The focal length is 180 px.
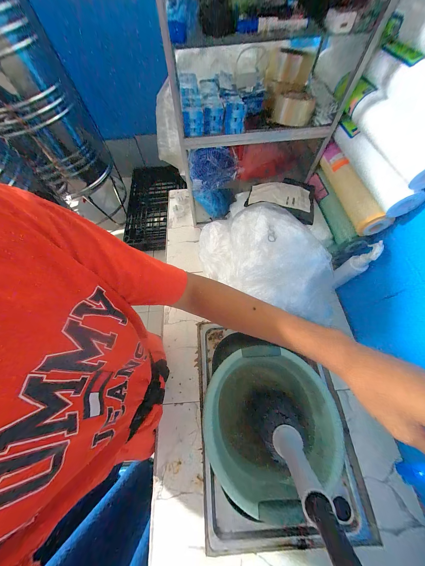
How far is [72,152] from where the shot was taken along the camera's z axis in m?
1.339

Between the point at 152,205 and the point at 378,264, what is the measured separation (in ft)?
6.617

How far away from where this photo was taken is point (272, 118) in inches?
20.55

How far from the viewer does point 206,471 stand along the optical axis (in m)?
0.445

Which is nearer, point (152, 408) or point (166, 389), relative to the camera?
point (152, 408)

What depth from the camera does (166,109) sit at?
701 mm

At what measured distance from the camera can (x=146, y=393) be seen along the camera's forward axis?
0.381m

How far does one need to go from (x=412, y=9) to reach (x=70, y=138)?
1771 millimetres

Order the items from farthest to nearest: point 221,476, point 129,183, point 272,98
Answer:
point 129,183, point 272,98, point 221,476

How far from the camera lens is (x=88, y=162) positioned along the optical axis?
1.425 metres

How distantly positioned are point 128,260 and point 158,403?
35.8 centimetres

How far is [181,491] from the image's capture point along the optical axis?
43.0 centimetres

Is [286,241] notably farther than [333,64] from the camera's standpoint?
No

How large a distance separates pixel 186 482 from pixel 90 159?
198.1 cm

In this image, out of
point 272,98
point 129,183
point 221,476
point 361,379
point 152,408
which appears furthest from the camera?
point 129,183

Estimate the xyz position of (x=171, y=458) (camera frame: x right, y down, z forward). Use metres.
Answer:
(-0.104, 0.445, 0.452)

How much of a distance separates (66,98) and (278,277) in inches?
66.46

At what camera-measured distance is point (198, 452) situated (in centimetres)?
46.0

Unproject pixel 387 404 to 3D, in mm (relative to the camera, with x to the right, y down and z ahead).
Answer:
(171, 119, 174)

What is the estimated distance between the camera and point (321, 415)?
1.576 ft

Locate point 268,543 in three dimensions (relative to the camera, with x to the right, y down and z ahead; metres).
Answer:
(0.125, 0.582, 0.398)

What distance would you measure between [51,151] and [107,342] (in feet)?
5.660
